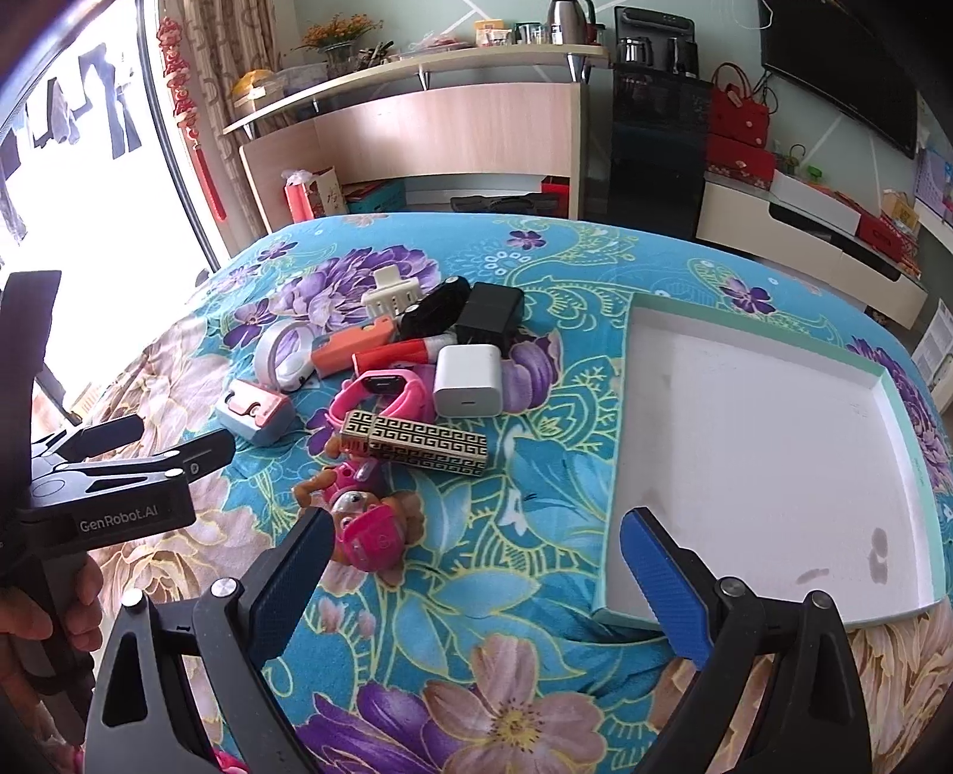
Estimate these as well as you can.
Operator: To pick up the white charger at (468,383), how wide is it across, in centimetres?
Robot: It's about 4 centimetres across.
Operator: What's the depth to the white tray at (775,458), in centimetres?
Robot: The white tray at (775,458) sits about 18 centimetres away.
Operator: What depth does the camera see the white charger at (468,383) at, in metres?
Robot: Around 0.22 metres.
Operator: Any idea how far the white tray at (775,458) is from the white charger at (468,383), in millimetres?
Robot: Close to 209 millimetres.
